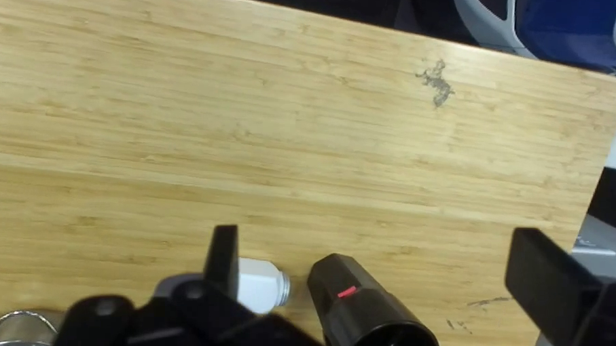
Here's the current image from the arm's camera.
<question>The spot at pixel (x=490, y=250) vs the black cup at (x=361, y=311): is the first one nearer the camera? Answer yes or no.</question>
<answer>No.</answer>
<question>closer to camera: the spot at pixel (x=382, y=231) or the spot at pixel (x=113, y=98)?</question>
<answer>spot at pixel (x=113, y=98)</answer>
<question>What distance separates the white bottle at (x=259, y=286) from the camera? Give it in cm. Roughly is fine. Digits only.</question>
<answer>43</answer>
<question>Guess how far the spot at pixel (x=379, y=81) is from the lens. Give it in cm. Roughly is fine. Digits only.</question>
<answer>44</answer>
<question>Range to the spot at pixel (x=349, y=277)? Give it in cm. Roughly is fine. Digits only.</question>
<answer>43</answer>
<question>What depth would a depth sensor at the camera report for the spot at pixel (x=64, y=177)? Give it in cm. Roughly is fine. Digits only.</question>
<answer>39</answer>
